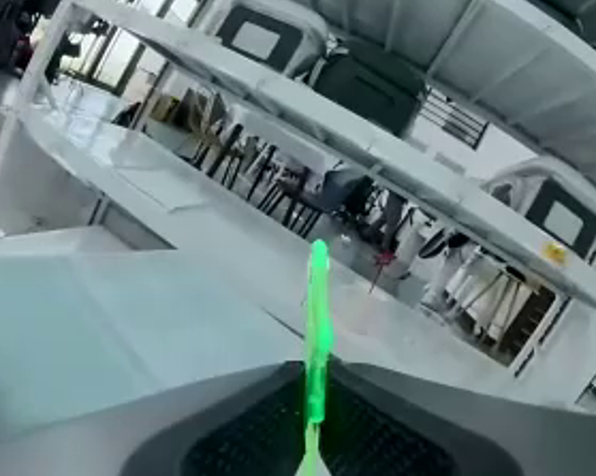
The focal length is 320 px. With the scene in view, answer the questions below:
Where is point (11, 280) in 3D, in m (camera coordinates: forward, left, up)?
(0.286, 0.309, -0.054)

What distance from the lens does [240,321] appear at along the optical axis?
1.608 feet

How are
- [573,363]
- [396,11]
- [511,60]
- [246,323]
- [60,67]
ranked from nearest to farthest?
[246,323]
[511,60]
[396,11]
[573,363]
[60,67]

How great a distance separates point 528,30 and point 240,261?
0.827 meters

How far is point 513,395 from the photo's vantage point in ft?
2.997

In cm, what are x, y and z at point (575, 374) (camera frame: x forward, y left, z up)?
(94.5, -102.3, -53.9)

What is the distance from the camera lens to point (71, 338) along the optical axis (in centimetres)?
28.3

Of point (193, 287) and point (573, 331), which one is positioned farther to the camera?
point (573, 331)

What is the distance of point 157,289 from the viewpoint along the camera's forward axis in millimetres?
445

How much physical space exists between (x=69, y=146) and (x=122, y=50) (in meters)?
5.100

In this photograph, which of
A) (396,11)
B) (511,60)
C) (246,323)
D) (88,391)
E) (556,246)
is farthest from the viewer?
(396,11)

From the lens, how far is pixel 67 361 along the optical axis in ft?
0.842

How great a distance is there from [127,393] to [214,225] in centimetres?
59.5

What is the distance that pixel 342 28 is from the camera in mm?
1101

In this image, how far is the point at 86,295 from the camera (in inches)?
13.66

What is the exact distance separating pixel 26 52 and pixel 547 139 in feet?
15.483

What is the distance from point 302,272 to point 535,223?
63.8cm

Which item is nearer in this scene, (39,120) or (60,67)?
(39,120)

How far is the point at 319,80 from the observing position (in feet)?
2.495

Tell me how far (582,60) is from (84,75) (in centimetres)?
574.3

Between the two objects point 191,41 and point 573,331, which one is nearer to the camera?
point 191,41

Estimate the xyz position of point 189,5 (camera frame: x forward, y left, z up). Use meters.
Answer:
(4.587, 1.929, 3.986)

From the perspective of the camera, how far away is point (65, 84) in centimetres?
355.1
